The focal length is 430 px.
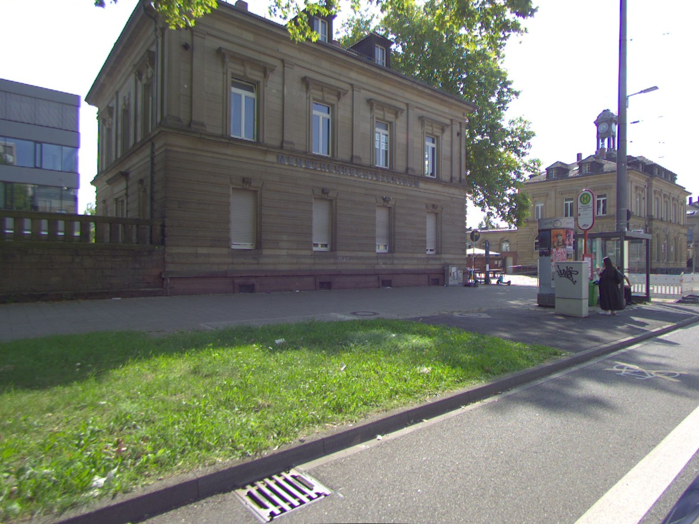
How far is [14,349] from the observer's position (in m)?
5.92

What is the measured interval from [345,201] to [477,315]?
885 centimetres

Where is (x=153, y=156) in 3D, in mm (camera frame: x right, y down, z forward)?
(-6664, -3488, 15055)

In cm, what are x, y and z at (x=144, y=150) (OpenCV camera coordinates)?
(-739, -388, 1598)

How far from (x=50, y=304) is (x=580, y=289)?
13913 mm

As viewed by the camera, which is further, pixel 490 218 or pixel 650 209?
pixel 650 209

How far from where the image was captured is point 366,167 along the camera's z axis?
754 inches

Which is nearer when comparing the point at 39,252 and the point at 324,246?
the point at 39,252

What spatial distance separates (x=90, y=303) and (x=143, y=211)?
5.84 m

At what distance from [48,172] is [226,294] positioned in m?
36.1

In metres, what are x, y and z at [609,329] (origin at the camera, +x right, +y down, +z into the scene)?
(5.54, 1.39, 9.05)

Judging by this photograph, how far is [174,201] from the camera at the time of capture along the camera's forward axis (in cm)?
1424

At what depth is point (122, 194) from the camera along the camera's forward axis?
739 inches

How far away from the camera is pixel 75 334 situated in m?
6.99

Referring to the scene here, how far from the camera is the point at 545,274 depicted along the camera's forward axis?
13.7 meters

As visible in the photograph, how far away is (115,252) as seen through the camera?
521 inches

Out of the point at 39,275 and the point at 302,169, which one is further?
the point at 302,169

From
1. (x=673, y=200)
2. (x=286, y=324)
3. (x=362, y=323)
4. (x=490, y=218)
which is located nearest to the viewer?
(x=286, y=324)

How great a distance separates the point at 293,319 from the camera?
8726 millimetres

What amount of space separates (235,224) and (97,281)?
4.71 metres

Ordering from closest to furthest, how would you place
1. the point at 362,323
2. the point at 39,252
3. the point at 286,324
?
the point at 286,324
the point at 362,323
the point at 39,252

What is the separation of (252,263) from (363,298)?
4437 mm

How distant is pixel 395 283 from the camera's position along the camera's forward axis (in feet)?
66.7
